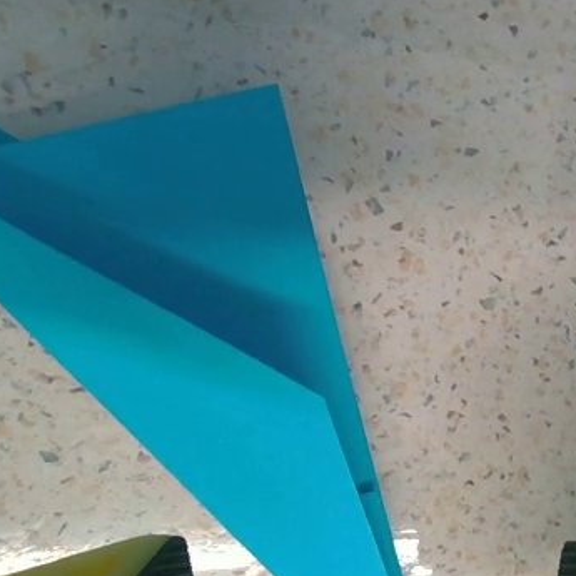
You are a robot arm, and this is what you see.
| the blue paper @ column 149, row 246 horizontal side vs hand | left |
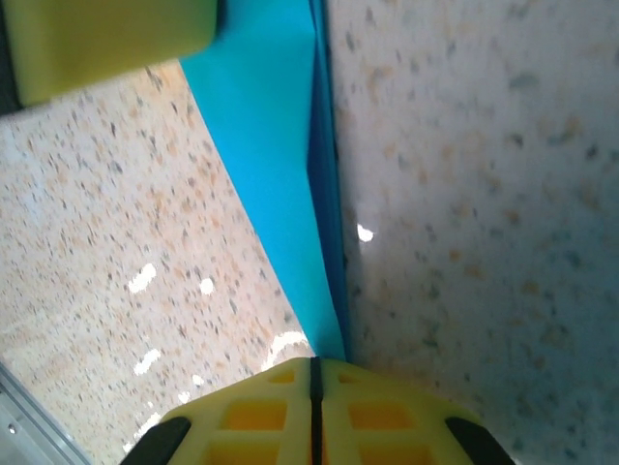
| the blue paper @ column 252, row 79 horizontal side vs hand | left |
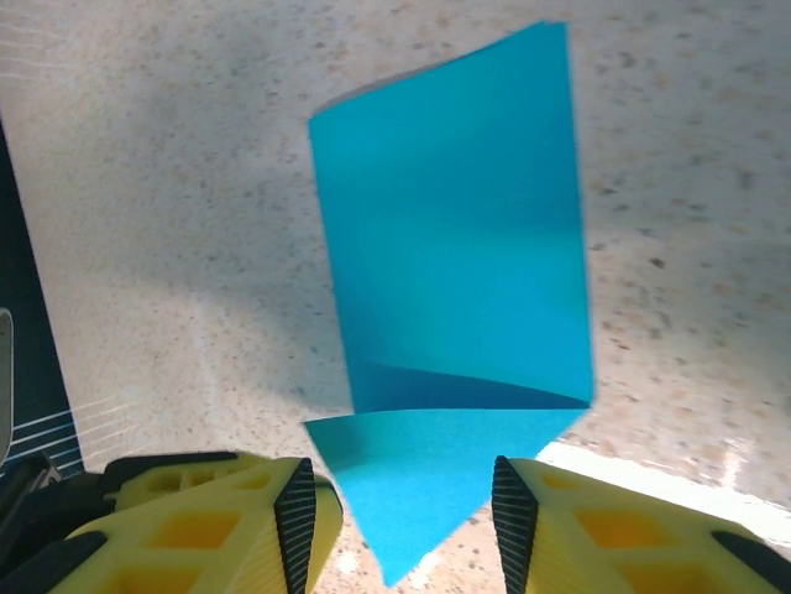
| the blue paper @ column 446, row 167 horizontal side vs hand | right |
